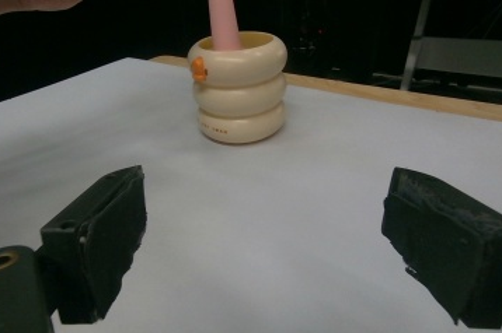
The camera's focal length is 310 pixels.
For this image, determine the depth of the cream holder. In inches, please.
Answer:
11.5 inches, roughly.
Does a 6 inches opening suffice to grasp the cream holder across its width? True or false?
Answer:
True.
